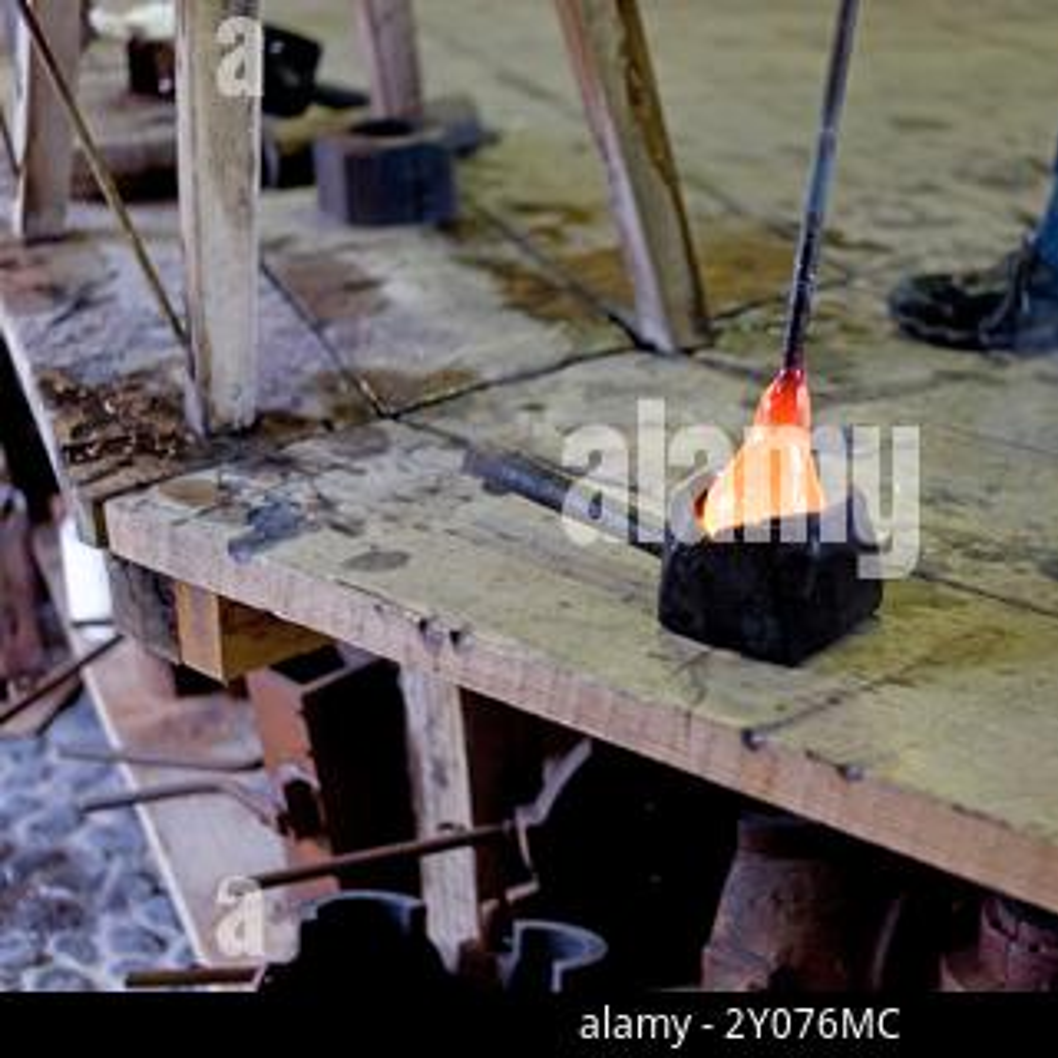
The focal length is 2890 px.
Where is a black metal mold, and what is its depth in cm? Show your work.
Location: (768, 580)
Endpoints: (662, 576), (881, 583)
Size in the image = √((881 - 662)² + (583 - 576)²) = 219 px
Real size ≈ 17.6 cm
Depth = focal length × real size / size in the image = 2890 × 17.6 / 219 = 232.3 cm
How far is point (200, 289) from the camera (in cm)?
264.7
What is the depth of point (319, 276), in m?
3.153
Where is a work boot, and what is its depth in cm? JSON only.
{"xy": [1039, 312], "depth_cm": 300.8}
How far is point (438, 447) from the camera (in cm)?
270.8
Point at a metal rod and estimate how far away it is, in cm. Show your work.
Location: (381, 857)
Endpoints: (252, 881), (510, 828)
Size in the image = √((510 - 252)² + (881 - 828)²) = 263 px
Real size ≈ 25.3 cm
Depth = focal length × real size / size in the image = 2890 × 25.3 / 263 = 278.0 cm
